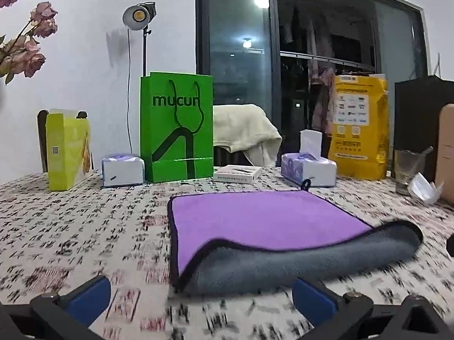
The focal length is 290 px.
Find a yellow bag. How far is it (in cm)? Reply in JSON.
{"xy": [360, 135], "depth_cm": 71.8}
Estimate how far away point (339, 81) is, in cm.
70.3
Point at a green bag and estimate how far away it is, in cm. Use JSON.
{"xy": [175, 102], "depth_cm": 65.1}
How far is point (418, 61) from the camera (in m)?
1.972
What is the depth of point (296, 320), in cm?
19.6
